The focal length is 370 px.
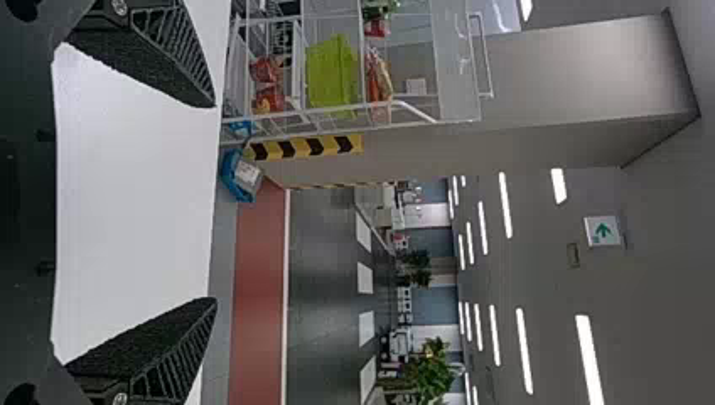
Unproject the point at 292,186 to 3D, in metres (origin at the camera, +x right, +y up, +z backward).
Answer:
(-0.588, 0.120, -3.060)

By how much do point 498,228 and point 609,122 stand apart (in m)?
5.557

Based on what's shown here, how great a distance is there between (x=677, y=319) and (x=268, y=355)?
9.229 ft

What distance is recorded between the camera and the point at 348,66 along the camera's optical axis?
5.742ft

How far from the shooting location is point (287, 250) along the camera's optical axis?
3335mm

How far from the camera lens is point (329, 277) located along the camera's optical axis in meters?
4.667

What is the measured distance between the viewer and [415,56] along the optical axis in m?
2.378

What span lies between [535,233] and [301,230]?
10.925 feet

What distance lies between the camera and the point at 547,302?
471.2 centimetres

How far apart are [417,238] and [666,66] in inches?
389.84

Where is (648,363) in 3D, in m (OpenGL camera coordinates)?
(2.077, -1.185, -2.642)

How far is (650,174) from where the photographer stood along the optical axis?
8.190ft

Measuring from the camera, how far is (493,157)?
2.570 meters

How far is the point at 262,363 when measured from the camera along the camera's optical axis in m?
2.701

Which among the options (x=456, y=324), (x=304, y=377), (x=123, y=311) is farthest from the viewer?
(x=456, y=324)

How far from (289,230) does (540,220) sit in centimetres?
335.1

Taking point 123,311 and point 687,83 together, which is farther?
point 687,83

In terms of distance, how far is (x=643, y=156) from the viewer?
2.552 m

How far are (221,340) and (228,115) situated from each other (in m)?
1.324

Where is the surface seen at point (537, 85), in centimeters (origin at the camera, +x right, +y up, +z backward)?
(106.0, 70.5, -221.7)

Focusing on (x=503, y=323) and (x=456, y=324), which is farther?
(x=456, y=324)

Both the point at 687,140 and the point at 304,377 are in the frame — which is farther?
the point at 304,377

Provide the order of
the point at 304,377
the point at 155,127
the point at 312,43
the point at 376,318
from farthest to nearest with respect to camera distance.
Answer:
the point at 376,318
the point at 304,377
the point at 312,43
the point at 155,127
